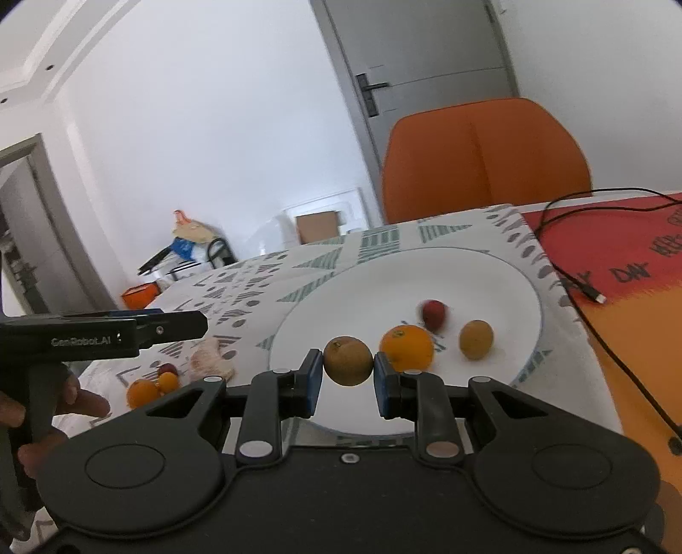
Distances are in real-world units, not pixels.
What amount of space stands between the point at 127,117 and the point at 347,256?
220.6 cm

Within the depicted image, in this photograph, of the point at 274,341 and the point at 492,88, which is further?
the point at 492,88

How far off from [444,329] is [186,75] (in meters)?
2.027

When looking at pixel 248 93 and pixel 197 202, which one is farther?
pixel 197 202

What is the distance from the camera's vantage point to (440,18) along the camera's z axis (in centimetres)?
111.6

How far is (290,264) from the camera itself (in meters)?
0.480

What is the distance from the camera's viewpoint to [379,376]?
10.4 cm

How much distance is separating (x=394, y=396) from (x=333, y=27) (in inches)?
68.28

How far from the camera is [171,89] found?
1.465 meters

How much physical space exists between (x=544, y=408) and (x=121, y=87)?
8.376ft

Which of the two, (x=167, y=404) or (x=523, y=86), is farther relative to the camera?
(x=523, y=86)

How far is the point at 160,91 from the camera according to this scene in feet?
4.833

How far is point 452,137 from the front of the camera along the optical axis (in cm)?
64.1

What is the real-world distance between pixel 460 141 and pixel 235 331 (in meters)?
0.610

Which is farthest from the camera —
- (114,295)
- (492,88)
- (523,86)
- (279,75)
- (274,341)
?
(114,295)

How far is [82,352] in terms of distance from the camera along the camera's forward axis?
4.55 inches

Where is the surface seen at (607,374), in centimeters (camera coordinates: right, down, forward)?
(17.6, 6.3, 15.8)

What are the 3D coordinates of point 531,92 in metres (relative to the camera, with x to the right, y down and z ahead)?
(0.829, -0.873, 1.093)

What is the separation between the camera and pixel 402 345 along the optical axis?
8.16 inches

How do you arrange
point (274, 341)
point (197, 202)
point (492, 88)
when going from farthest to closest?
point (197, 202)
point (492, 88)
point (274, 341)

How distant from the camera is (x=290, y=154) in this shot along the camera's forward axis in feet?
5.316

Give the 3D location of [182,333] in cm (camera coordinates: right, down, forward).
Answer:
(-10.7, 3.2, 18.1)

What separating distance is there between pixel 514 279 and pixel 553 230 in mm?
187
